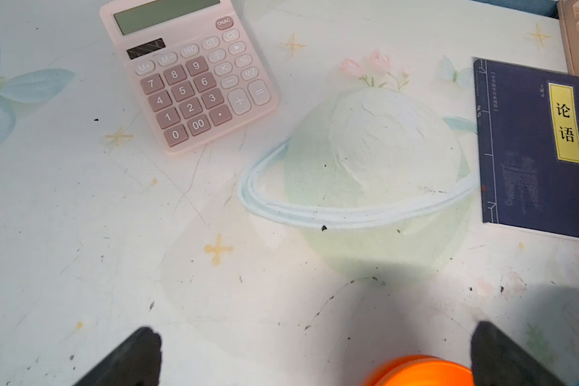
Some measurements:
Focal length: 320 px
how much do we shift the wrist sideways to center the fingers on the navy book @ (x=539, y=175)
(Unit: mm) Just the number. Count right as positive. 241
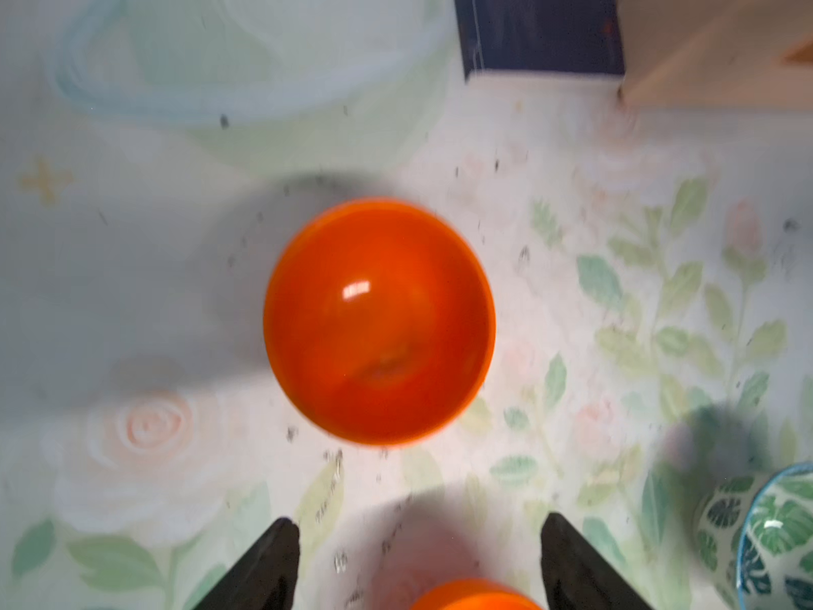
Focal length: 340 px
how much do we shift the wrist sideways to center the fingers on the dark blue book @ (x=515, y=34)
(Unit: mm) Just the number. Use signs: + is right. 69
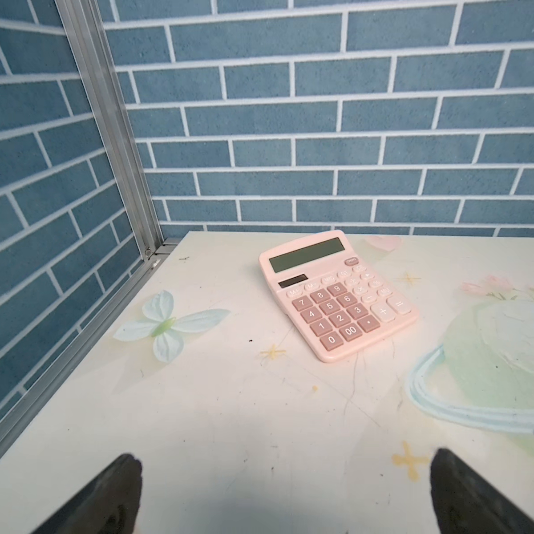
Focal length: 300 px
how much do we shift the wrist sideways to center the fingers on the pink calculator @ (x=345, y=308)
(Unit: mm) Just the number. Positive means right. 60
